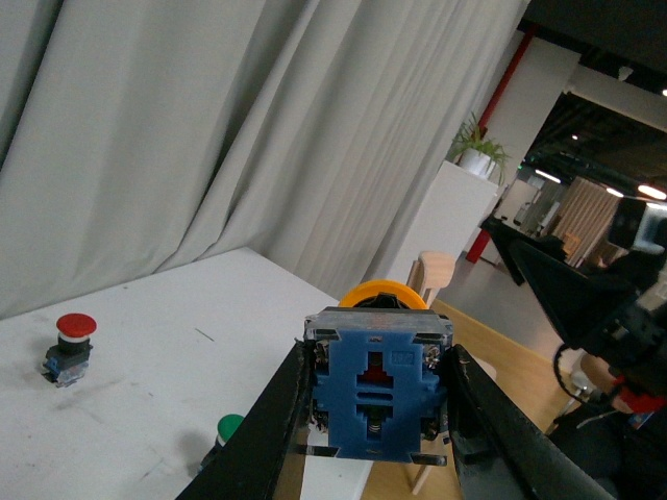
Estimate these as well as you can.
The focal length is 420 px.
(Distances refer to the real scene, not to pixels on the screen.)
How far off is point (341, 170) from point (600, 285)?

0.861 m.

Check which of point (341, 170) and point (600, 285) is farther from the camera.

Point (341, 170).

Range to point (603, 305)?

0.265 m.

What is the Euclidean distance between point (603, 305) and point (200, 372)?

0.504 m.

Not the pixel distance, the real one: how far is point (15, 383) from point (649, 327)?

0.584 m.

What's the depth of point (15, 383) in this frame?

0.441 m.

Do you think point (649, 327) or point (190, 101) is closer to the camera?

Point (649, 327).

What's the range from the camera to point (200, 372)?

0.588 m.

